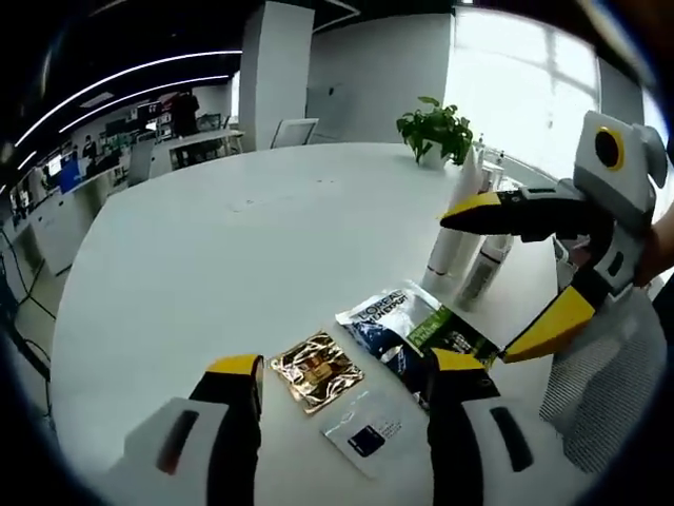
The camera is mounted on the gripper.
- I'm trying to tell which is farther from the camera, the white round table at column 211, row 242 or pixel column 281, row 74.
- Pixel column 281, row 74, I'd say.
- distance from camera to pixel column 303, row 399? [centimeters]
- That's 15.5 cm.
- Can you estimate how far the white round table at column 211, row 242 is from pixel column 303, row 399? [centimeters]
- Close to 28.3 cm.
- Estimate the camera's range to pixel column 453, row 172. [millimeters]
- Estimated at 944 mm.
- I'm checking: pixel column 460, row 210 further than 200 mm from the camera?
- nope
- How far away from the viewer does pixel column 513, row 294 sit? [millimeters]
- Its depth is about 275 mm.
